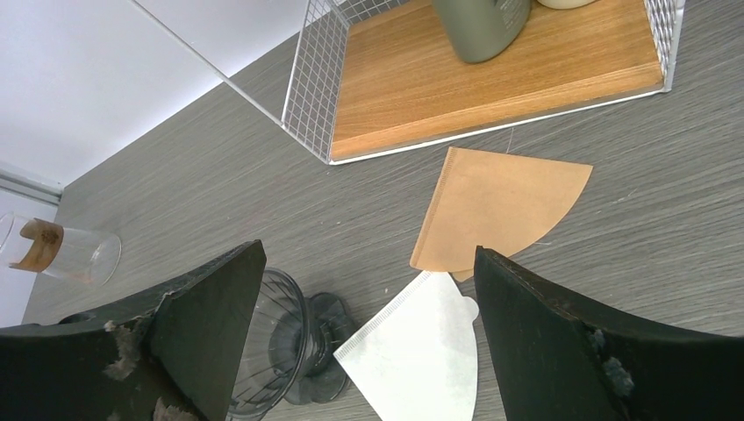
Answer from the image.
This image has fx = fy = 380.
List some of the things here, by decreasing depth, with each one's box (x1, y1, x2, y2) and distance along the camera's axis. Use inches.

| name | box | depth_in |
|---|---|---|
| clear glass cup | [0, 213, 121, 286] | 21.9 |
| brown paper coffee filter | [410, 147, 592, 281] | 11.8 |
| white paper coffee filter | [334, 272, 478, 421] | 11.4 |

